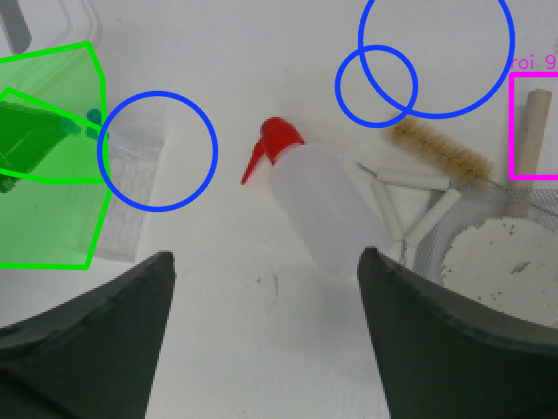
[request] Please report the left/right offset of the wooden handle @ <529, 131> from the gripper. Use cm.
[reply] Approximately 18.8 centimetres right.
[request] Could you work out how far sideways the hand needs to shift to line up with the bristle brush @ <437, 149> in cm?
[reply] Estimate: 13.4 centimetres right.
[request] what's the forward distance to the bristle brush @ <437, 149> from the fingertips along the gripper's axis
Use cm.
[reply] Looks like 14.8 centimetres.
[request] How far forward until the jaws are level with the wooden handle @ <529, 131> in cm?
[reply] Estimated 13.5 centimetres.
